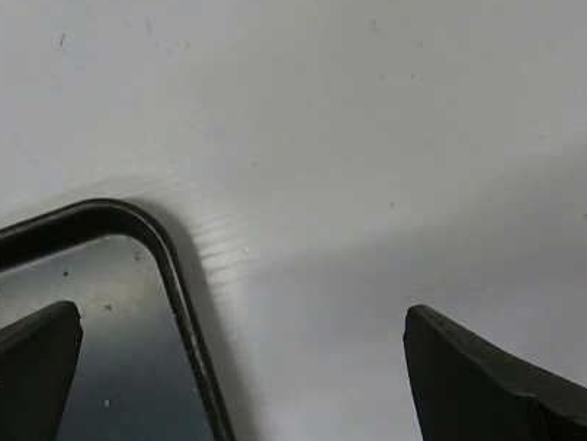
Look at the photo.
| distance between the black tray at <183, 322> and the point at <270, 60> | 135 mm. |
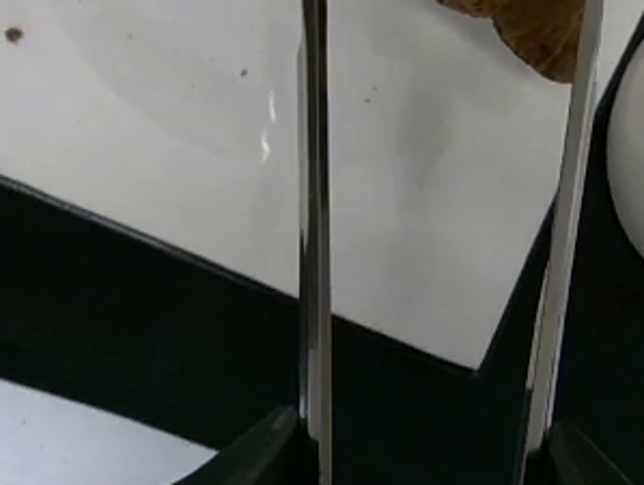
| distance between the white square plate at <91, 29> and the point at <354, 421> | 140 mm. |
